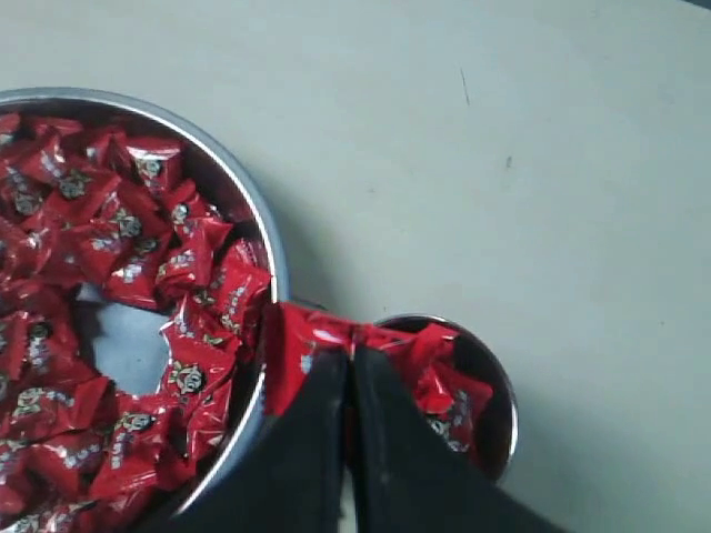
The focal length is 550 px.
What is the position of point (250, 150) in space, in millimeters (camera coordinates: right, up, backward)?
(-59, 52, -310)

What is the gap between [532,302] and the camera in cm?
28.4

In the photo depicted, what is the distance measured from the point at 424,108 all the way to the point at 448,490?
285 millimetres

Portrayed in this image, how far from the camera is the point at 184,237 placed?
0.27 meters

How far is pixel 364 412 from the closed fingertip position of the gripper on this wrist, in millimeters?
31

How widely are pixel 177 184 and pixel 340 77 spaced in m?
0.12

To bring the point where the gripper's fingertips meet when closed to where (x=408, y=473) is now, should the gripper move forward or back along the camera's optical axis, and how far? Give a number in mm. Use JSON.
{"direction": "back", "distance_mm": 48}

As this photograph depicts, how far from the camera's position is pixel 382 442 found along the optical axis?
80mm

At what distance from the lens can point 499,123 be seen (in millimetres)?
327

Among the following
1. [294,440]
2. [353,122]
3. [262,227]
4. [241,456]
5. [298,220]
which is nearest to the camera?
[294,440]

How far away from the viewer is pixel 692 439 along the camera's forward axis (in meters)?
0.26

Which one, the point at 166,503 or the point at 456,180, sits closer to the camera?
the point at 166,503

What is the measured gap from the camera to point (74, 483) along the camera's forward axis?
0.722 ft

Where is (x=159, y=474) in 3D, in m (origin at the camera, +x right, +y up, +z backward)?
(-0.078, -0.093, -0.221)

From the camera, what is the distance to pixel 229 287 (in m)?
0.25

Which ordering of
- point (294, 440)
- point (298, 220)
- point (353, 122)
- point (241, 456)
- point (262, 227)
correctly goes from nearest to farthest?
point (294, 440), point (241, 456), point (262, 227), point (298, 220), point (353, 122)

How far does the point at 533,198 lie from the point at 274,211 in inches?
5.68

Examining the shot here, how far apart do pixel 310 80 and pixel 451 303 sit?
0.16 metres

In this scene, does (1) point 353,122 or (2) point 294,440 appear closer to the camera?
(2) point 294,440

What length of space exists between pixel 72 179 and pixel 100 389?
10.0 cm

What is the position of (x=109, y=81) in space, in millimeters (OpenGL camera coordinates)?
(-143, 94, -323)

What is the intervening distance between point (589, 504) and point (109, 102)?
0.29 metres

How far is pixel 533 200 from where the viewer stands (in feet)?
1.01

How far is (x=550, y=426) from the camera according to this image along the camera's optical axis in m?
0.26

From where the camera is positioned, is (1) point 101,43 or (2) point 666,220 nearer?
(2) point 666,220

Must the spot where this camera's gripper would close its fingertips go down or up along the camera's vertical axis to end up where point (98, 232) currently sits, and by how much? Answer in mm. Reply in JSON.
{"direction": "up", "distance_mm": 37}

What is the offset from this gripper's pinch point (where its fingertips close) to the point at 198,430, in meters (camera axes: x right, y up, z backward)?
(-0.063, -0.045, -0.104)
